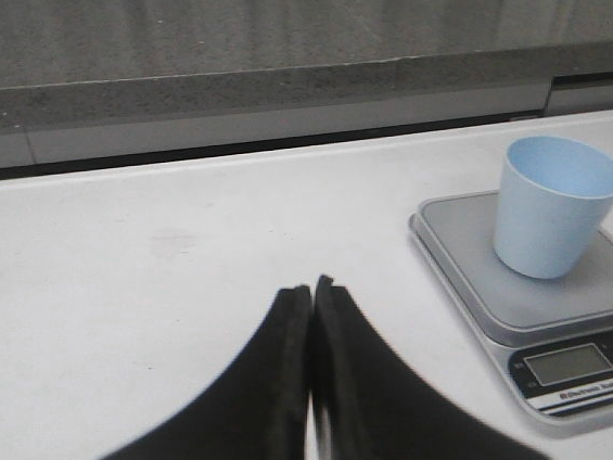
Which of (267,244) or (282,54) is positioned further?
(282,54)

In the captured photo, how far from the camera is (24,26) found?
23.35 inches

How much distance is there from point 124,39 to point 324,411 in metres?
0.572

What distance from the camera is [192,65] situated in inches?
20.61

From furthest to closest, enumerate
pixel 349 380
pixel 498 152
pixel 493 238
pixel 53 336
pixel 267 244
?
1. pixel 498 152
2. pixel 267 244
3. pixel 493 238
4. pixel 53 336
5. pixel 349 380

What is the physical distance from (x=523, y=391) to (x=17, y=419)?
31.2 centimetres

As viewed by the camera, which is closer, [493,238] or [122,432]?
[122,432]

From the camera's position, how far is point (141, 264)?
0.443 meters

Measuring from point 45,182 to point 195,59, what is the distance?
19.3 cm

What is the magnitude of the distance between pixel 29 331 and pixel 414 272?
0.294m

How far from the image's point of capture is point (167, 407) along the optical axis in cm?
34.5

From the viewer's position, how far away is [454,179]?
552 millimetres

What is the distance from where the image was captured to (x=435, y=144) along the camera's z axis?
23.85 inches

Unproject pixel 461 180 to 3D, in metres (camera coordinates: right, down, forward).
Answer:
(0.161, -0.051, 0.550)

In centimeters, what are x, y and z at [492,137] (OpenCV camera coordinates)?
(21.8, -10.9, 62.2)

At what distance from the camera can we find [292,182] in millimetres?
540

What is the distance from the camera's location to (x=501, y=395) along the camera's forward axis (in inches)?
14.00

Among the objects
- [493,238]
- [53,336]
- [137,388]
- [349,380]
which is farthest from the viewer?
[493,238]

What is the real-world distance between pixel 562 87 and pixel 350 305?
653mm

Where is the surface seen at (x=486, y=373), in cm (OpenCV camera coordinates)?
(12.2, 9.7, 36.8)

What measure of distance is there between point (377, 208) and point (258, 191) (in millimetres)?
118

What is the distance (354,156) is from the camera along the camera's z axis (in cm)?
58.1

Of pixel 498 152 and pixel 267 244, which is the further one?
pixel 498 152
